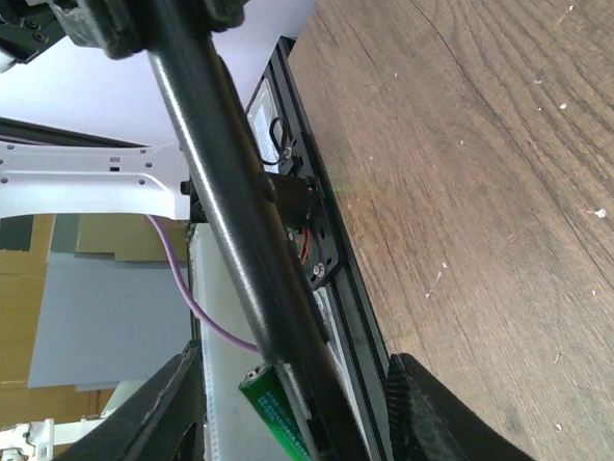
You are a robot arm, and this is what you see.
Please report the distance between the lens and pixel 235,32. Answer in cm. Approximately 62.6 cm
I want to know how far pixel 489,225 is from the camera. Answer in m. Approximately 0.274 m
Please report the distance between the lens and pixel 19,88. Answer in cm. Approximately 61.8 cm
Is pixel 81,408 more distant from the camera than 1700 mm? Yes
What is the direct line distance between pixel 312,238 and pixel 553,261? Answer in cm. Approximately 25.9 cm
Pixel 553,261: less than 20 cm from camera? No
